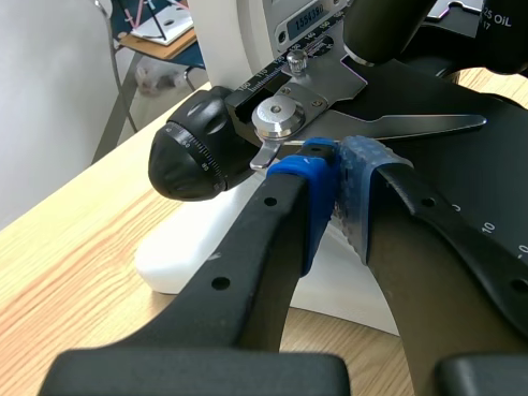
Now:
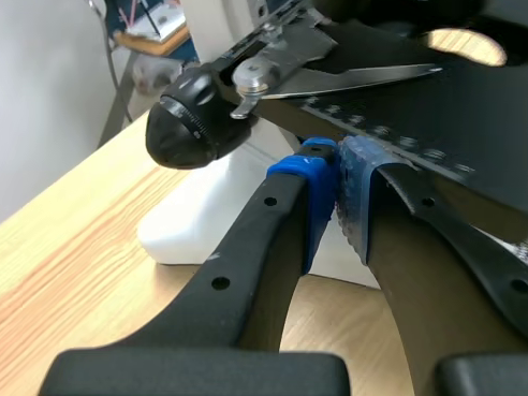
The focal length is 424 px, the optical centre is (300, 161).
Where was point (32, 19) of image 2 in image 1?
[37, 17]
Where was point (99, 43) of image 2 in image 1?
[103, 43]
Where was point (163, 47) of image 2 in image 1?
[168, 50]
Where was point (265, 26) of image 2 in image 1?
[288, 57]
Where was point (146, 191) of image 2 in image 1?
[145, 210]
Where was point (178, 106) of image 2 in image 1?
[186, 135]
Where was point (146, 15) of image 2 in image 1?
[152, 17]
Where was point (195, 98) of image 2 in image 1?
[205, 126]
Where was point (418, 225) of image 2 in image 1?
on the gripper
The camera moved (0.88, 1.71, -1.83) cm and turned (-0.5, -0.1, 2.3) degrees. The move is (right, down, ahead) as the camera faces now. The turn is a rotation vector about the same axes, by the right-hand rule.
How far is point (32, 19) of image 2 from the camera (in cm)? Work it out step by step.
Same point in image 1: (37, 17)
Lens distortion: small
Without the rotation = (37, 17) rotated by (0.5, 0.1, -2.3) degrees = (32, 24)
Disparity in y = 24 - 19 = 5 px, too small to triangulate
Depth by eye ≈ 115.8 cm
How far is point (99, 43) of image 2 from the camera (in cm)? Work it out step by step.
Same point in image 1: (103, 43)
Lens distortion: small
Without the rotation = (103, 43) rotated by (0.5, 0.1, -2.3) degrees = (99, 47)
Disparity in y = 47 - 43 = 4 px, too small to triangulate
Depth by eye ≈ 136.5 cm
